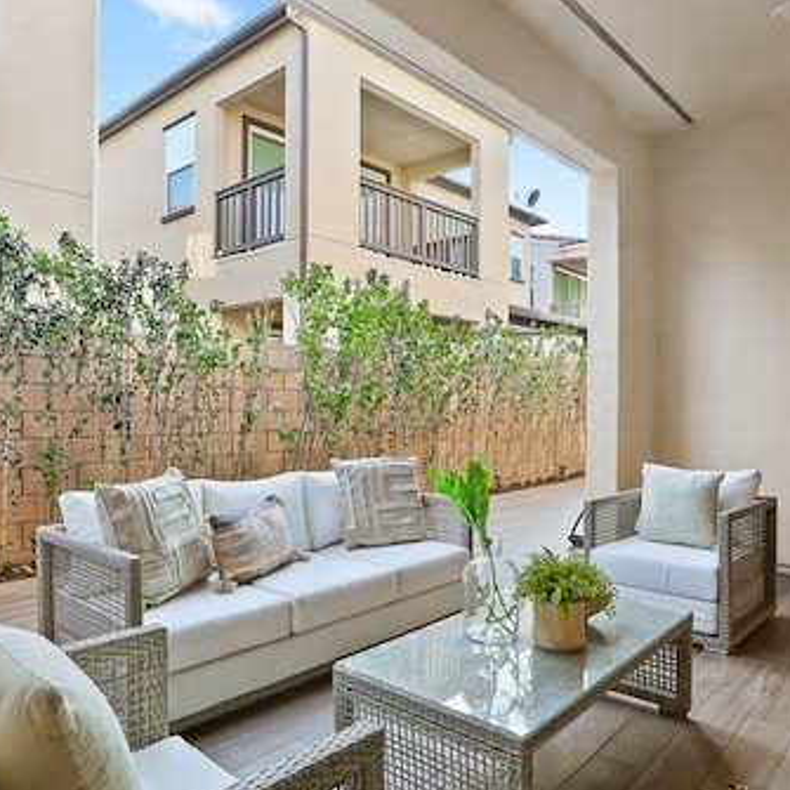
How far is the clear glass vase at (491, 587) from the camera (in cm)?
238.1
